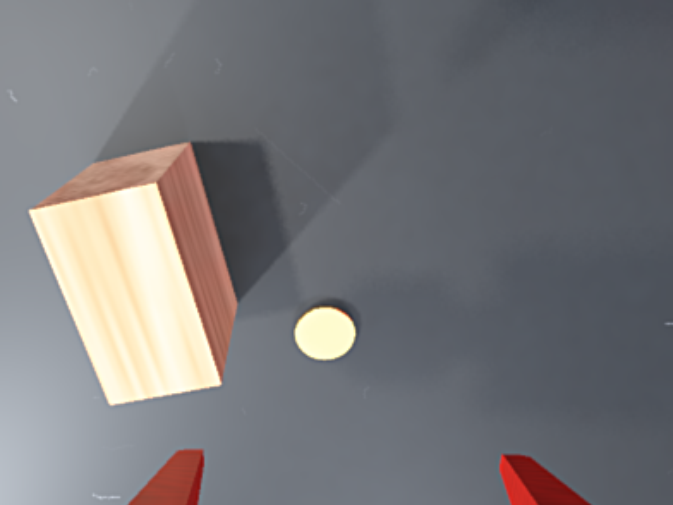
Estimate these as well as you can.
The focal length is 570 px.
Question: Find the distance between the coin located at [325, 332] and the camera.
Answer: 172 mm

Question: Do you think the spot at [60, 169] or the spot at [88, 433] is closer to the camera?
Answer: the spot at [60, 169]

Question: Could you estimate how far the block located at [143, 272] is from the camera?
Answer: 119 mm

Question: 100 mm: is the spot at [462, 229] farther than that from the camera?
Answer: yes

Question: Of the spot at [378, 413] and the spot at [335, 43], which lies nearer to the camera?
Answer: the spot at [335, 43]

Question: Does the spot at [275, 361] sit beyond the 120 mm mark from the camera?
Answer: yes

